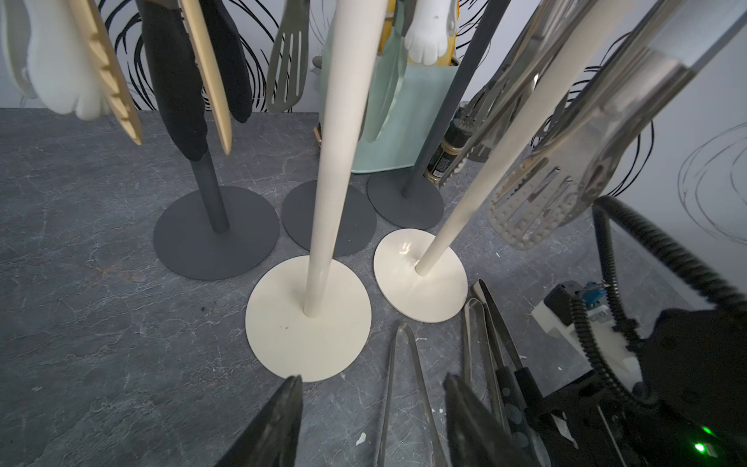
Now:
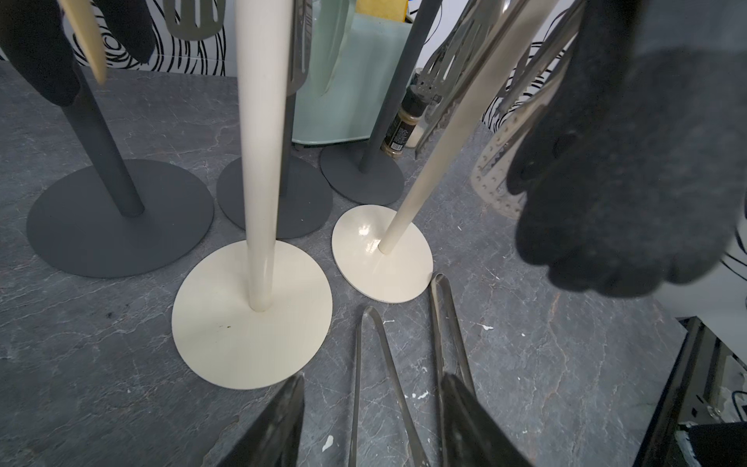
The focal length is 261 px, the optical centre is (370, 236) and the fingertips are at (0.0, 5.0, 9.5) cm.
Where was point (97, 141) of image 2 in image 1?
[205, 177]
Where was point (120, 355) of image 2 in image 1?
[208, 341]
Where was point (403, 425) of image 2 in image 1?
[429, 436]
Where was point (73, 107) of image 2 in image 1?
[200, 162]
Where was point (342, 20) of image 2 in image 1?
[396, 70]
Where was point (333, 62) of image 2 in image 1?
[388, 104]
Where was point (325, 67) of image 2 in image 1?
[380, 111]
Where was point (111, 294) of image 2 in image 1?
[204, 293]
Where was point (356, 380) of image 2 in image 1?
[389, 388]
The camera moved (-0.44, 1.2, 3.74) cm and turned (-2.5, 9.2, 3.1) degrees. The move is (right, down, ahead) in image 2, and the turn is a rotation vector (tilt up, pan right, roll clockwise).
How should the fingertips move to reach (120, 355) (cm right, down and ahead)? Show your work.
In image 1: (208, 341)
Lens distortion: small
Corrected for the turn = (208, 341) rotated by (2.5, -9.2, -3.1) degrees = (153, 350)
Disparity in x = 153 - 120 = 33 px
Pixels from centre = 153 - 370 = -217 px
Depth = (focal length * move right - pixels from centre * move ahead) / disparity = (261 * (-0.44) - (-217) * 3.74) / 33 = (-114.84 - (-811.58)) / 33 = 696.74 / 33 = 21.1 cm
Right of the camera: about -20.3 cm
Down from the camera: about 9.1 cm
From the fingertips = (right, down, depth) - fingertips = (-20.3, 9.1, 21.1) - (0.0, 5.0, 9.5) = (-20.3, 4.1, 11.6) cm
Between the fingers? no
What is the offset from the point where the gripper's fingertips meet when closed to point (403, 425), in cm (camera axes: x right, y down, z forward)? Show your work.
In image 1: (429, 436)
Lens distortion: small, but non-square pixels can throw off triangulation
Estimated depth: about 23.9 cm
Right of the camera: about 3.0 cm
Down from the camera: about 16.2 cm
From the fingertips = (right, down, depth) - fingertips = (3.0, 16.2, 23.9) - (0.0, 5.0, 9.5) = (3.0, 11.2, 14.4) cm
Between the fingers? no
